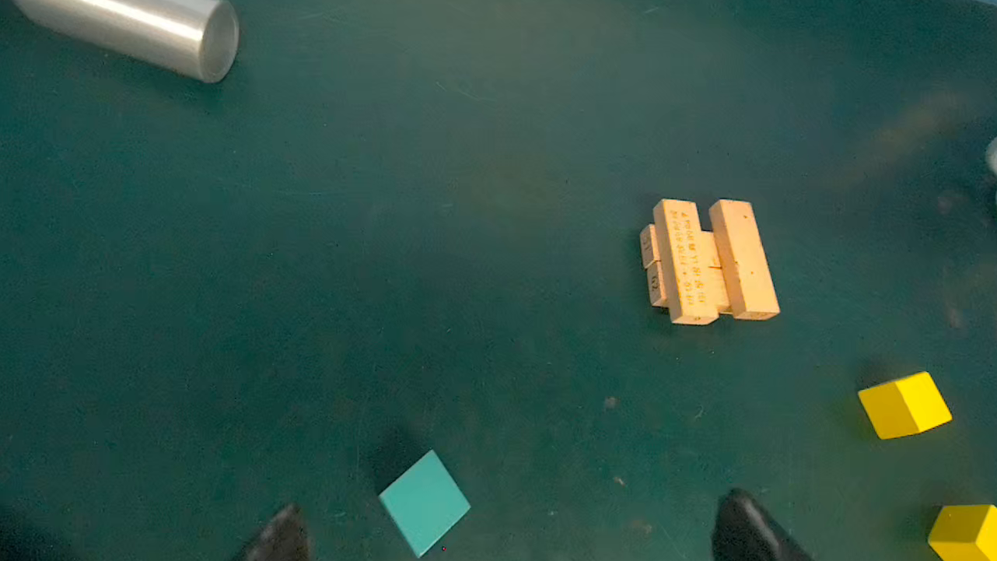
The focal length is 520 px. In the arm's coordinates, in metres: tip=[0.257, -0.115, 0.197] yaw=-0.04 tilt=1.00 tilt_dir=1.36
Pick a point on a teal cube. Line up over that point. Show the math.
Teal cube: at (425, 500)
Going straight down, the gripper lands at: (410, 533)
Offset right in the picture ≈ 0.006 m
Offset up in the picture ≈ 0.011 m
Picture right, in the arm's axes = (cos(yaw), sin(yaw)) = (cos(-0.04), sin(-0.04)) = (0.999, -0.040)
Picture up, in the arm's axes = (-sin(yaw), cos(yaw)) = (0.040, 0.999)
Move = offset right * picture right + offset up * picture up = 0.006 * (0.999, -0.040) + 0.011 * (0.040, 0.999) = (0.006, 0.011) m
Target = tip + move = (0.257, -0.115) + (0.006, 0.011) = (0.263, -0.104) m
Distance to move = sqrt(0.006^2 + 0.011^2) = 0.013 m
Already lined up (within 0.02 m)? 0.013 < 0.02, so yes
